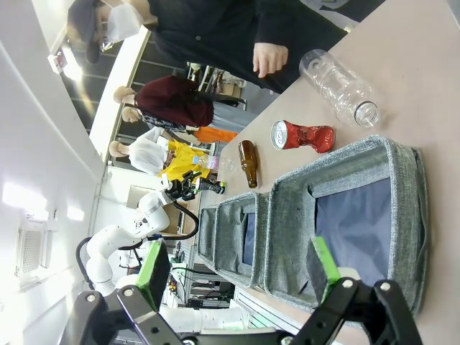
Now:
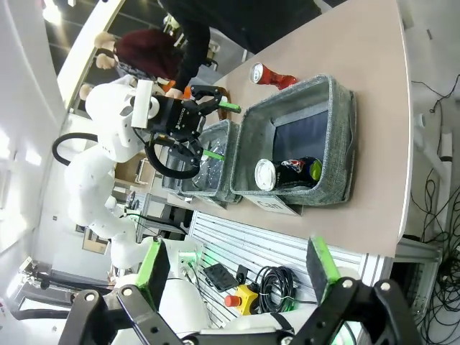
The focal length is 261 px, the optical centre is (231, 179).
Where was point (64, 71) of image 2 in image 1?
[95, 124]
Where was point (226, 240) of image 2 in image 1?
[273, 312]
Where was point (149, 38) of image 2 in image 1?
[170, 87]
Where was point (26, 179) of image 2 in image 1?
[69, 235]
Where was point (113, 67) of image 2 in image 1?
[139, 119]
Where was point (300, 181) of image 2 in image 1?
hidden
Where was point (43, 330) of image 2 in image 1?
out of view
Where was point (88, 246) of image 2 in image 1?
hidden
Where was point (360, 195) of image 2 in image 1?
[434, 308]
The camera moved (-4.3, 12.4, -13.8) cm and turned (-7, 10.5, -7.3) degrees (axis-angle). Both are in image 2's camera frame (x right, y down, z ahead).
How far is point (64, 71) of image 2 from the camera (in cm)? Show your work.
Match in image 1: (95, 124)
Lens distortion: too large to triangulate
Depth ≈ 459.5 cm
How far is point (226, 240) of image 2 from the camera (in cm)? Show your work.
Match in image 1: (273, 312)
Lens distortion: too large to triangulate
Depth ≈ 101.7 cm
